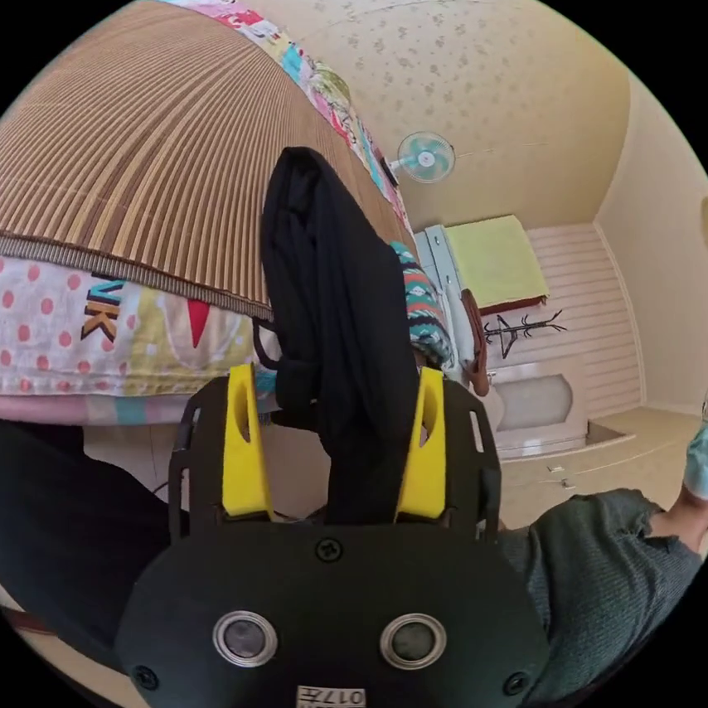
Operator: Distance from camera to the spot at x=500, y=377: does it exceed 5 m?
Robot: no
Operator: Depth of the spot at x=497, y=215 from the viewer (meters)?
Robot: 2.16
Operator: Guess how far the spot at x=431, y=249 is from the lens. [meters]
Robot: 2.38
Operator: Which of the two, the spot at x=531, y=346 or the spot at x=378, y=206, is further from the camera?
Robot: spot at x=531, y=346
